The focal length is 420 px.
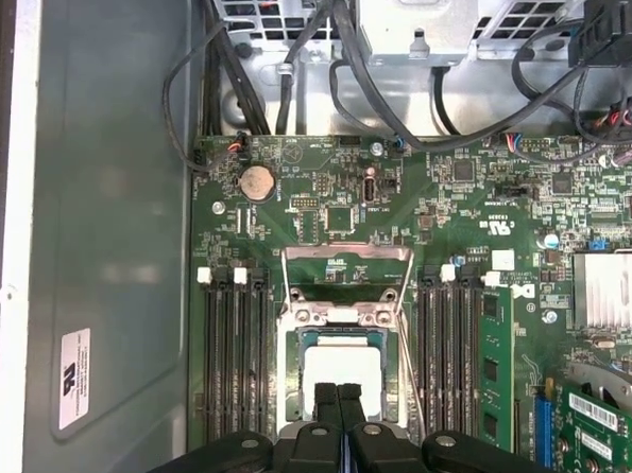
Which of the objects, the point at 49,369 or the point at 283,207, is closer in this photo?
the point at 49,369

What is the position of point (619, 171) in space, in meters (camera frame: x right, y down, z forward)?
(0.181, -0.039, 0.249)

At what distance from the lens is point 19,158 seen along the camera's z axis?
0.104 m

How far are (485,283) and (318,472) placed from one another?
17.0 centimetres

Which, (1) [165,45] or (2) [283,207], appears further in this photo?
(2) [283,207]

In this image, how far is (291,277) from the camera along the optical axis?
25.1 centimetres

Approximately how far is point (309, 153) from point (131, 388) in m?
0.157

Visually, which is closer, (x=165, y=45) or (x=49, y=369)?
(x=49, y=369)

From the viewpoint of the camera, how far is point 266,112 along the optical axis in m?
0.273

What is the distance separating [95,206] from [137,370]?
0.080 m

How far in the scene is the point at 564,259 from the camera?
0.808 feet

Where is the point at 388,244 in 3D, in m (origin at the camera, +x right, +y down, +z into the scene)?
(0.042, 0.005, 0.249)

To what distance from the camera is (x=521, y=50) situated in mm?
247

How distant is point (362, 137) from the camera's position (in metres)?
0.254

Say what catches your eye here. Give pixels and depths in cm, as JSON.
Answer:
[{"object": "cpu cover", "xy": [345, 250], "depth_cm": 24.9}]

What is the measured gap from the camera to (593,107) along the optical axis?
10.20 inches

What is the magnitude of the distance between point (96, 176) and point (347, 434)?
0.396 feet

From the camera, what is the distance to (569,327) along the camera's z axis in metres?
0.244
